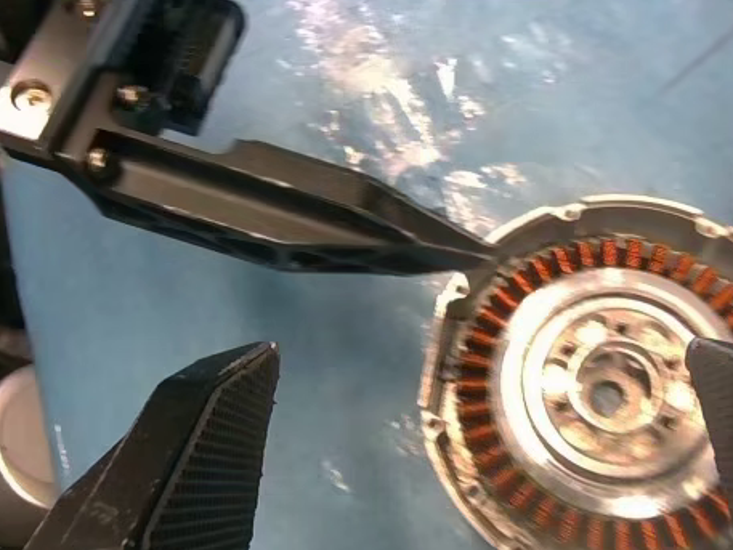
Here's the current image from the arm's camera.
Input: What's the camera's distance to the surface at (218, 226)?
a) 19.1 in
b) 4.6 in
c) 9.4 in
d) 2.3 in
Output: b) 4.6 in
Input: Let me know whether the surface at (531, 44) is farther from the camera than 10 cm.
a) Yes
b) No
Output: a) Yes
